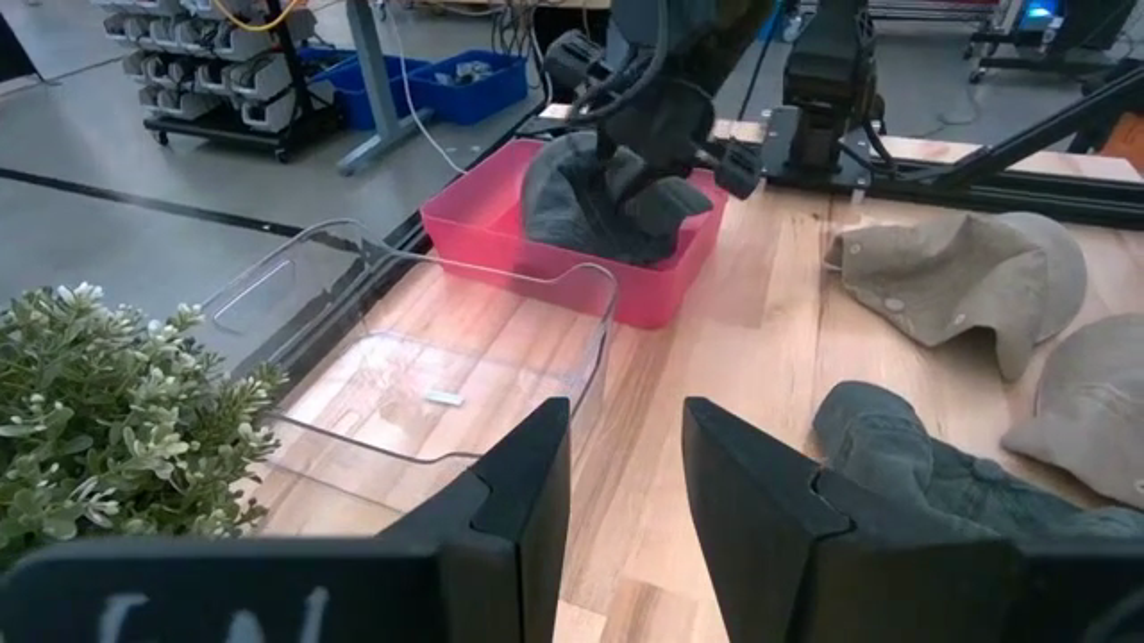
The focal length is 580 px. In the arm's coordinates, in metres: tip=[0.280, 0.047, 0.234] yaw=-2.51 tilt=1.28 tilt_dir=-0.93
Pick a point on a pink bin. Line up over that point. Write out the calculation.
Pink bin: pixel (656, 288)
Where the gripper would land: below the image
Offset right in the image ~ 0.048 m
Offset up in the image ~ 0.316 m
Image right, in the arm's axes = (cos(yaw), sin(yaw)) = (cos(-2.51), sin(-2.51)) = (-0.807, -0.590)
Image up, in the arm's axes = (-sin(yaw), cos(yaw)) = (0.590, -0.807)
Move = offset right * image right + offset up * image up = 0.048 * (-0.807, -0.590) + 0.316 * (0.590, -0.807) = (0.148, -0.283) m
Target = tip + move = (0.280, 0.047) + (0.148, -0.283) = (0.428, -0.236) m
Length of the move = sqrt(0.148**2 + (-0.283)**2) = 0.319 m
Already lined up (within 0.02 m)? 0.319 >= 0.02, so no
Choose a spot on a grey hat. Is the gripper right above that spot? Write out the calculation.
Grey hat: pixel (630, 234)
Where the gripper would land: below the image
Offset right in the image ~ 0.029 m
Offset up in the image ~ 0.370 m
Image right, in the arm's axes = (cos(yaw), sin(yaw)) = (cos(-2.51), sin(-2.51)) = (-0.807, -0.590)
Image up, in the arm's axes = (-sin(yaw), cos(yaw)) = (0.590, -0.807)
Move = offset right * image right + offset up * image up = 0.029 * (-0.807, -0.590) + 0.370 * (0.590, -0.807) = (0.195, -0.316) m
Target = tip + move = (0.280, 0.047) + (0.195, -0.316) = (0.475, -0.269) m
Length of the move = sqrt(0.195**2 + (-0.316)**2) = 0.371 m
Lined up (within 0.02 m)? 0.371 >= 0.02, so no
